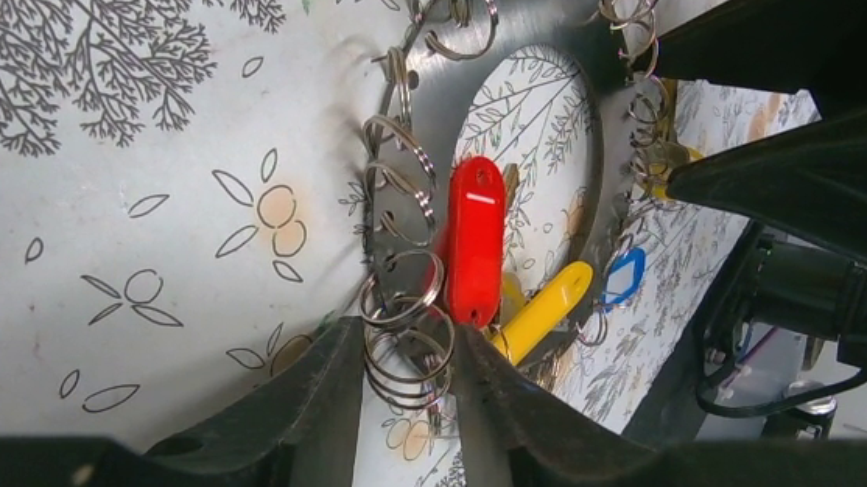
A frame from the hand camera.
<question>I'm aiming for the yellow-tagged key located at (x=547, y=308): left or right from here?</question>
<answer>right</answer>
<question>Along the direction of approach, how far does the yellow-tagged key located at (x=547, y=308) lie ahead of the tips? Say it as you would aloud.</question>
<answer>one inch</answer>
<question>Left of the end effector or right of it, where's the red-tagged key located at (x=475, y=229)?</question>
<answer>right</answer>
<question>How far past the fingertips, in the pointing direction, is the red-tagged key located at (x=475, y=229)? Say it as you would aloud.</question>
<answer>one inch</answer>
